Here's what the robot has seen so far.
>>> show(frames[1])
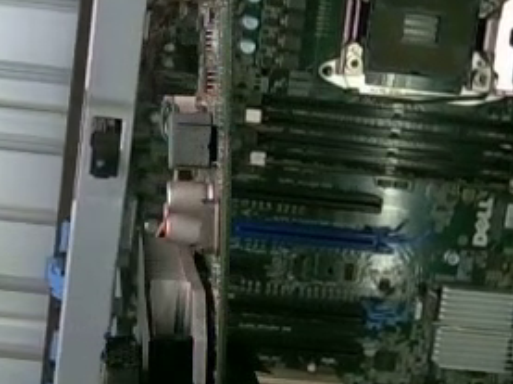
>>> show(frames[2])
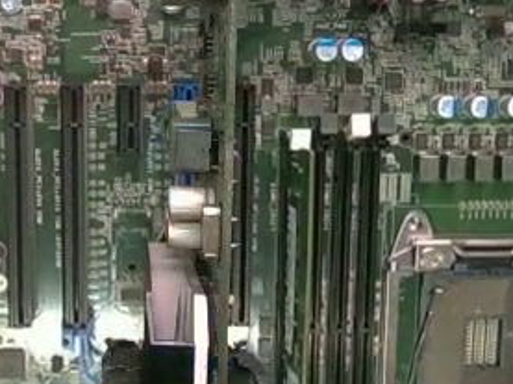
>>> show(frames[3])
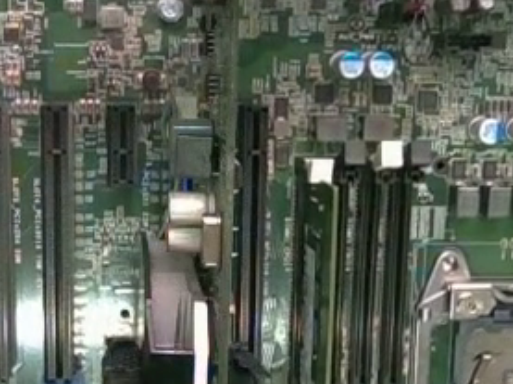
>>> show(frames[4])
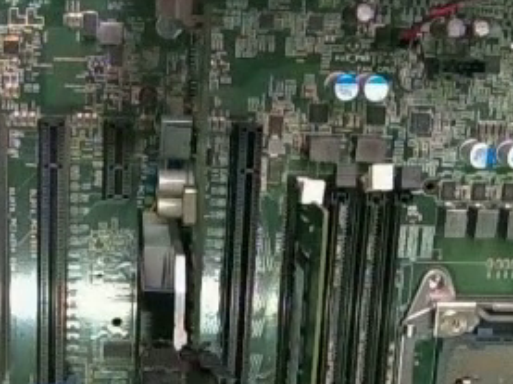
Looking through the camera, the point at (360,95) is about 241 mm away.
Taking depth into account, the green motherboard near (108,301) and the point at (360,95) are 106 mm apart.
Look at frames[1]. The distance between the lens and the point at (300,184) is 399 mm.
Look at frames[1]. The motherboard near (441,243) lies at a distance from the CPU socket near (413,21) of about 121 mm.
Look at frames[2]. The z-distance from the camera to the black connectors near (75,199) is 266 mm.
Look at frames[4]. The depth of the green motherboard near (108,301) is 242 mm.
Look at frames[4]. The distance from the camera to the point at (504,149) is 249 mm.
